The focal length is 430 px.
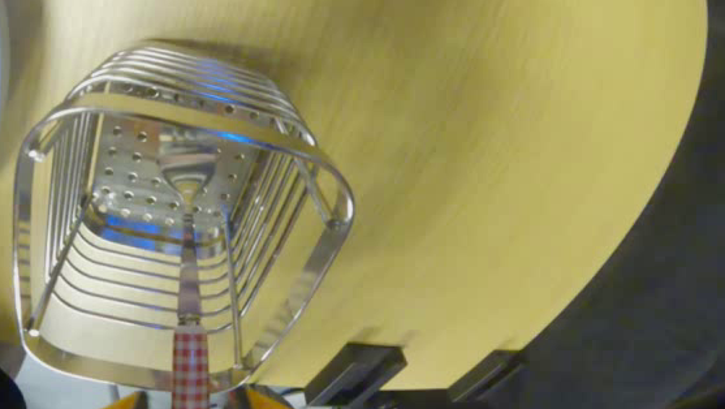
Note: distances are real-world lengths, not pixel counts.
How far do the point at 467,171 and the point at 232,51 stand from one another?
0.146m

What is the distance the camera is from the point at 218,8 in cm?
15.2

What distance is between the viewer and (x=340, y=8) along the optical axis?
0.563 ft

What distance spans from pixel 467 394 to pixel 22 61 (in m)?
0.444

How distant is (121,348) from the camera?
0.227 metres

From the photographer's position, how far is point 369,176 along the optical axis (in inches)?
8.59

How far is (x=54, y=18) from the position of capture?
0.125 meters

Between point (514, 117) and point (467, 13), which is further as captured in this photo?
point (514, 117)

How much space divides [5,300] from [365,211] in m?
0.223

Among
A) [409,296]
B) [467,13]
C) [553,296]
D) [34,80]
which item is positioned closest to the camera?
[34,80]

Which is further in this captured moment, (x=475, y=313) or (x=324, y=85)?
(x=475, y=313)

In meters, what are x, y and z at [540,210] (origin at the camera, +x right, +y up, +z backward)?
(0.129, -0.002, -0.286)

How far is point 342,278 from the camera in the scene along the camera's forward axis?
248 mm

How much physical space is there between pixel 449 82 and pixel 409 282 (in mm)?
139

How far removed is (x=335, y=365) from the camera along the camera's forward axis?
0.937ft

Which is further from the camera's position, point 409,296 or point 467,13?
point 409,296

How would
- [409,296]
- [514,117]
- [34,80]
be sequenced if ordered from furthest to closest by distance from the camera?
[409,296] > [514,117] > [34,80]

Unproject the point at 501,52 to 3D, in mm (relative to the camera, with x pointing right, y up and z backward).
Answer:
(83, 92, -212)

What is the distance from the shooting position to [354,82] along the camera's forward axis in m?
0.191

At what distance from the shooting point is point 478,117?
227 mm

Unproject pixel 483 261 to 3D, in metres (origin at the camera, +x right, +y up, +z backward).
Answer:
(0.086, -0.042, -0.287)

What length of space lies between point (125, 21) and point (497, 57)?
0.183m

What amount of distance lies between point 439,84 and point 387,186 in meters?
0.067
